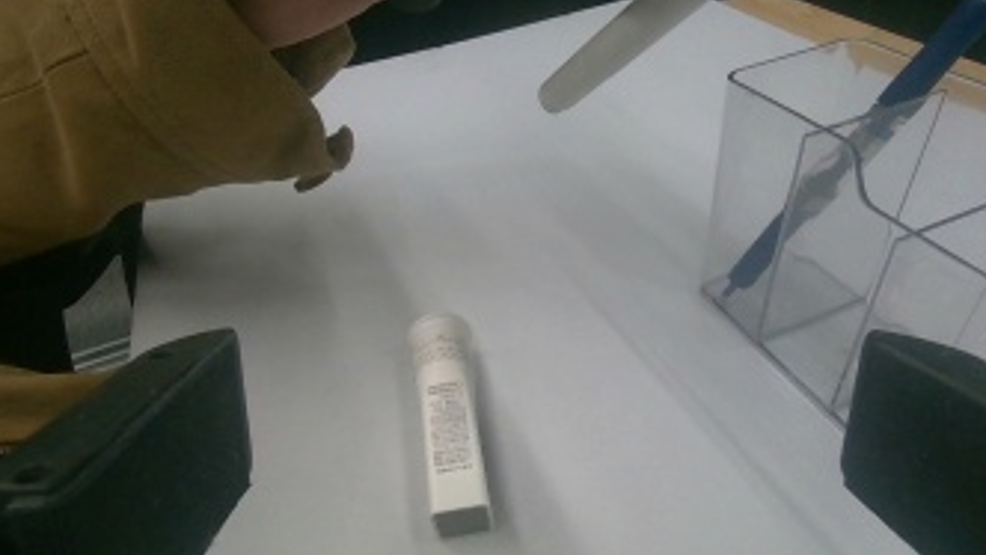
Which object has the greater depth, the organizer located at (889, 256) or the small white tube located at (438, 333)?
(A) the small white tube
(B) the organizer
A

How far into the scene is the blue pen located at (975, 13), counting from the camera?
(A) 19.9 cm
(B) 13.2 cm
A

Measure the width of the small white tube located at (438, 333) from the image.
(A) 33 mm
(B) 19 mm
B

